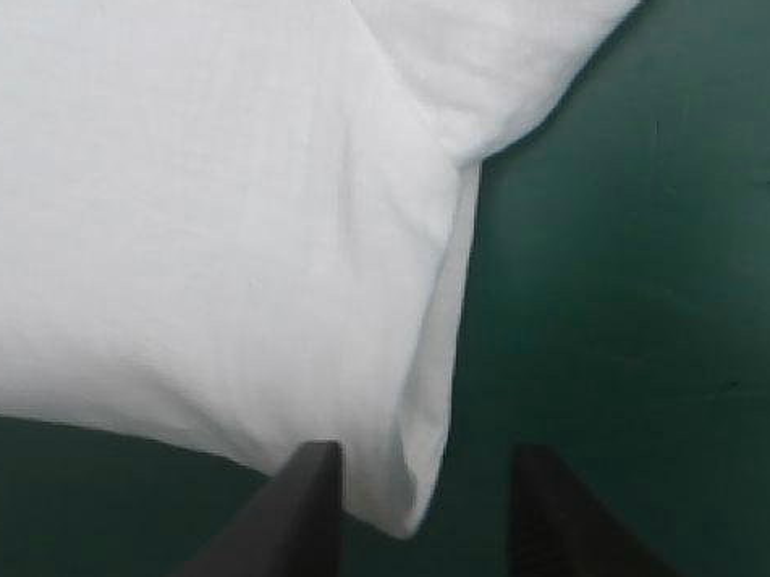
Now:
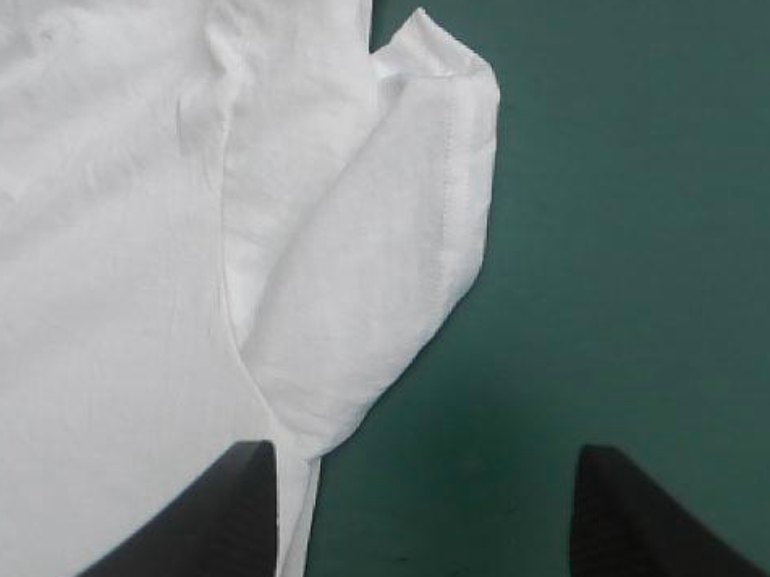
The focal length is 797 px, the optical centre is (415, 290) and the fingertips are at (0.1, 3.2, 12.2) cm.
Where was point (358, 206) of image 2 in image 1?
out of view
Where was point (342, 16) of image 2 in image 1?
out of view
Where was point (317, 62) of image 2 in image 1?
out of view
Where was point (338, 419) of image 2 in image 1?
[517, 80]
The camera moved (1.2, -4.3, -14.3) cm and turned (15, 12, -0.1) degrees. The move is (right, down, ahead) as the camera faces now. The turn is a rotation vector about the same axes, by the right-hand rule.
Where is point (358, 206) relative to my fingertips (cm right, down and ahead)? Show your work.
Same point in image 1: out of view, so can't triangulate
Depth by eye ≈ 29.8 cm
Right of the camera = (x - centre x) · depth / focal length = (358 - 415) · 29.8 / 797 = -2.1 cm
Down from the camera = (y - centre y) · depth / focal length = (206 - 290) · 29.8 / 797 = -3.1 cm
From the fingertips = (right, down, depth) - fingertips = (-2.1, -3.1, 29.8) - (0.1, 3.2, 12.2) = (-2.2, -6.3, 17.6) cm
Between the fingers? no
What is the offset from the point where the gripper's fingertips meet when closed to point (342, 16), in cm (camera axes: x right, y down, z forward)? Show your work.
Same point in image 1: out of view, so can't triangulate
Depth by eye ≈ 30.0 cm
Right of the camera = (x - centre x) · depth / focal length = (342 - 415) · 30.0 / 797 = -2.7 cm
Down from the camera = (y - centre y) · depth / focal length = (16 - 290) · 30.0 / 797 = -10.3 cm
From the fingertips = (right, down, depth) - fingertips = (-2.7, -10.3, 30.0) - (0.1, 3.2, 12.2) = (-2.8, -13.5, 17.8) cm
Between the fingers? no
